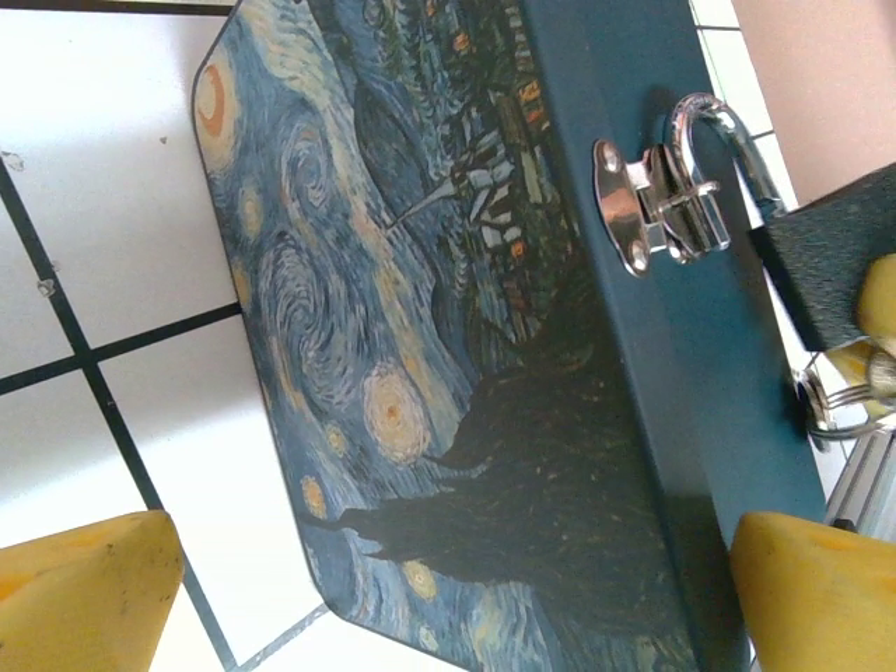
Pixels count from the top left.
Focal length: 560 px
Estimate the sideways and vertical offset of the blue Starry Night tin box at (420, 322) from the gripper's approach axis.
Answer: The in-plane displacement from the gripper axis to the blue Starry Night tin box at (420, 322) amounts to 0.006 meters to the left and 0.026 meters up.
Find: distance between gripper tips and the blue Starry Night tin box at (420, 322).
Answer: From the fingertips, the distance to the blue Starry Night tin box at (420, 322) comes to 0.041 meters.
